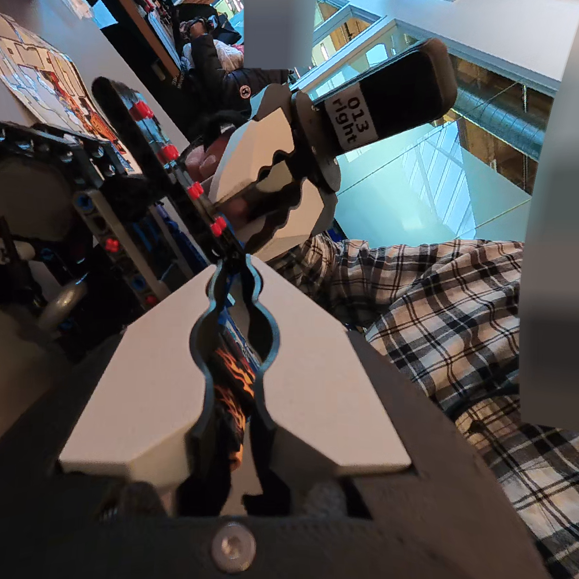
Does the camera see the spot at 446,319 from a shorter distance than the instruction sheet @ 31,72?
no
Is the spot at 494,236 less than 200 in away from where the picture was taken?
yes
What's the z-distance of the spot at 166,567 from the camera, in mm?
The spot at 166,567 lies at roughly 44 mm from the camera.
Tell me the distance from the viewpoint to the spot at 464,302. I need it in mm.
Measured from the camera, the spot at 464,302 is 439 mm away.
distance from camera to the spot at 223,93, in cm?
Relative to the camera, the spot at 223,93 sits at a depth of 164.6 cm.
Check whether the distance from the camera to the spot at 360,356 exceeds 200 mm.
no
